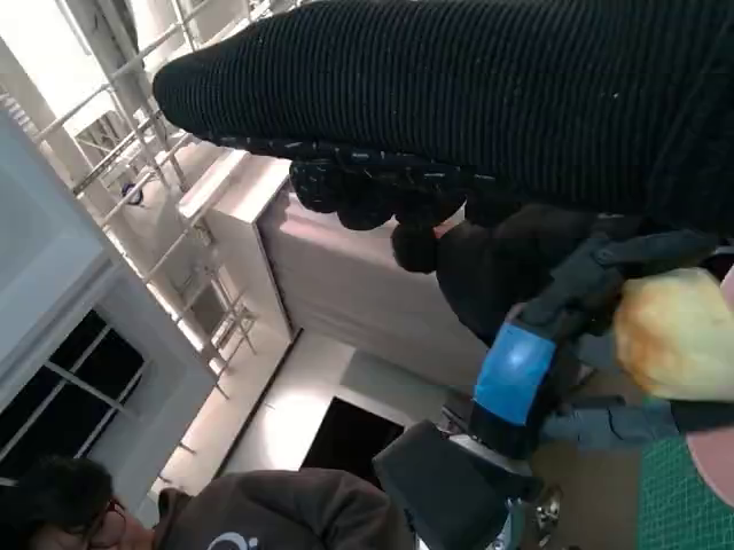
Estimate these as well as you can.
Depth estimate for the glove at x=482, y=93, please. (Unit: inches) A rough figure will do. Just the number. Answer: 4
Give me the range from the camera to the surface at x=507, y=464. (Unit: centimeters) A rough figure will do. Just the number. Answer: 25
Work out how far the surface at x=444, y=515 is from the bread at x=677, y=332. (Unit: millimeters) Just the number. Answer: 135
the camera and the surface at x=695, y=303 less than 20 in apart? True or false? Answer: true
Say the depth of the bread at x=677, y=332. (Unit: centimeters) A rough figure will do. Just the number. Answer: 20
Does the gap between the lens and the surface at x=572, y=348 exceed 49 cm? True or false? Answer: false
